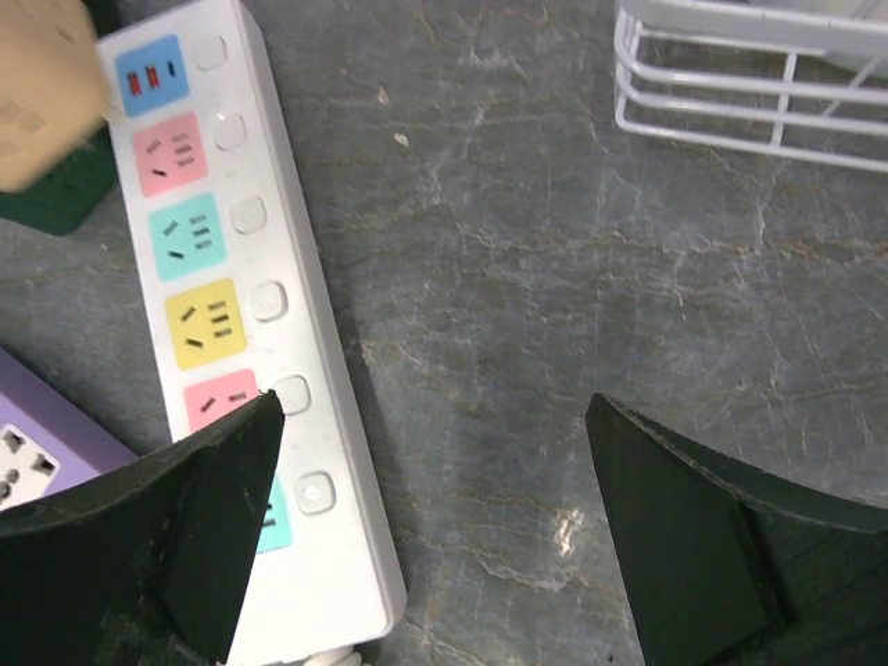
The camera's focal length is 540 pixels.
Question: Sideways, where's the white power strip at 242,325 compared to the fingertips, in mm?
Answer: Probably 84 millimetres to the left.

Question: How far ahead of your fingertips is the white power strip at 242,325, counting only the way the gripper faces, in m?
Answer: Estimated 0.075 metres.

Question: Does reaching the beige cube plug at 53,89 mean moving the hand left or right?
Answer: Looks like left.

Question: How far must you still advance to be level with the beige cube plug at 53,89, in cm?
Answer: Still 7.8 centimetres.

